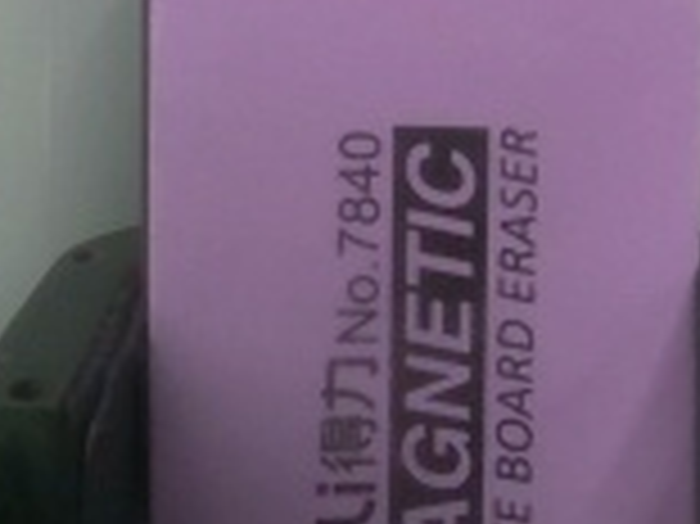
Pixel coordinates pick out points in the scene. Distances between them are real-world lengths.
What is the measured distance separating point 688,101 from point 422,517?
4.1 centimetres

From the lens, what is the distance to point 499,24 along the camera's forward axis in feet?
0.27

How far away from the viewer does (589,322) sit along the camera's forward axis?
8.2cm

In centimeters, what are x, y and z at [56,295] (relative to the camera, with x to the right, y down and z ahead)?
(-2.5, 0.3, 8.2)

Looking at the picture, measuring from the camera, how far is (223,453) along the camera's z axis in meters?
0.08

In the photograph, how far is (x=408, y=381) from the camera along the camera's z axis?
0.08m

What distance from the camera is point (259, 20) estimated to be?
78mm

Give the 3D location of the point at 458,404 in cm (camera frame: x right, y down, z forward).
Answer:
(0.9, 1.1, 8.0)

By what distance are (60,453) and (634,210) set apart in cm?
4.9

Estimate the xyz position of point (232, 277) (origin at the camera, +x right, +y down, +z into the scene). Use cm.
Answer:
(-0.9, 0.1, 7.7)

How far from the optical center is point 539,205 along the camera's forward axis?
0.265 ft

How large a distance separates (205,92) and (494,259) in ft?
0.09

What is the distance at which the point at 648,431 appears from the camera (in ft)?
0.28

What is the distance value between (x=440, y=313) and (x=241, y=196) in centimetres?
1.8

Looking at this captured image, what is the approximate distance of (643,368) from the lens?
84 mm

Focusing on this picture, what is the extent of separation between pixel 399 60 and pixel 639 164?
0.02 m

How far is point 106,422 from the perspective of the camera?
69 mm
